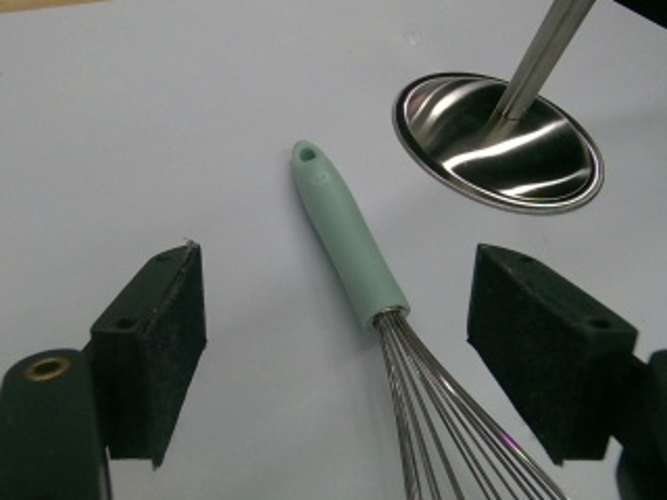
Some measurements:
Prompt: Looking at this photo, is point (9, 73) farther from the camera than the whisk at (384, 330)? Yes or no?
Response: Yes.

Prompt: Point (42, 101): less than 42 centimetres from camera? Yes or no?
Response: Yes.

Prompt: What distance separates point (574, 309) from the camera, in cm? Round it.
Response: Approximately 8 centimetres.

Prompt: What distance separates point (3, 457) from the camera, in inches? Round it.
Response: 2 inches, roughly.

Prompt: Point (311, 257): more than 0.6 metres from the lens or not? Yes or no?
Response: No.

